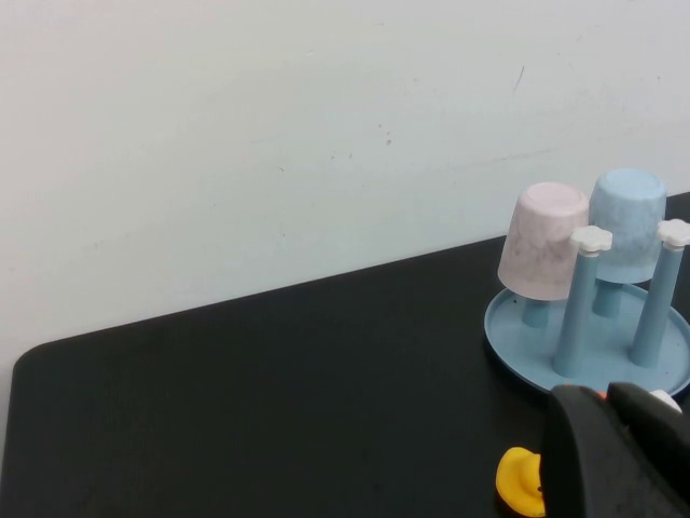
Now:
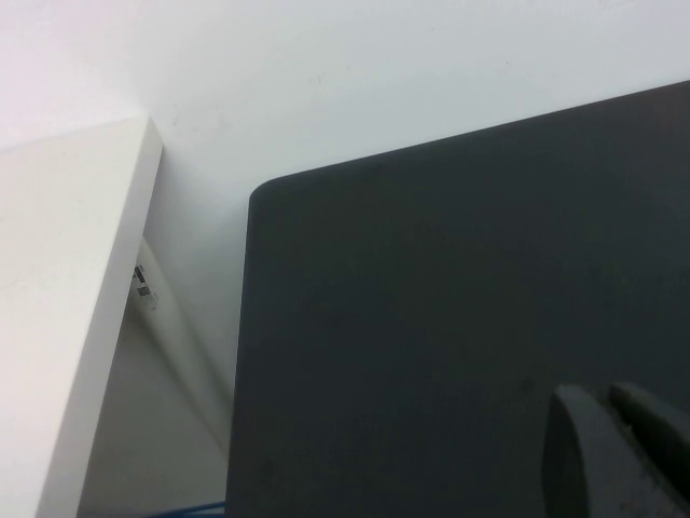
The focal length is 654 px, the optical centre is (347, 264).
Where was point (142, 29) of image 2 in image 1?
out of view
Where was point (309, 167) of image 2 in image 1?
[84, 330]
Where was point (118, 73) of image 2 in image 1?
out of view
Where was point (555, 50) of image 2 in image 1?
[329, 225]
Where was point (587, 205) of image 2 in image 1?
[357, 380]
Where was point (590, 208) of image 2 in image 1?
[360, 383]
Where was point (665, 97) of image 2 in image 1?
[422, 269]
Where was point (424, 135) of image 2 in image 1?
[207, 297]
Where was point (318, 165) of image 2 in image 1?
[94, 327]
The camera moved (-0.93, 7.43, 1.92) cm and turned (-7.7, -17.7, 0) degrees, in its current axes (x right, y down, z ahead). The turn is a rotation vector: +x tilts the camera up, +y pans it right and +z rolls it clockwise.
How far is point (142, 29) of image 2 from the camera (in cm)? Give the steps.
Same point in image 1: out of view, so can't triangulate
Depth by eye: about 58.2 cm
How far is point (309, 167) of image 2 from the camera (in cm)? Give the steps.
Same point in image 1: (84, 330)
Lens distortion: small
Corrected for the turn = (84, 330) rotated by (7.7, 17.7, 0) degrees = (300, 240)
Parallax in y = 240 - 167 = 73 px
Pixels from centre = 240 - 264 = -24 px
Depth = (focal length * move down - pixels from centre * move ahead) / parallax = (654 * 7.43 - (-24) * 1.92) / 73 = (4859.22 - (-46.08)) / 73 = 4905.3 / 73 = 67.2 cm
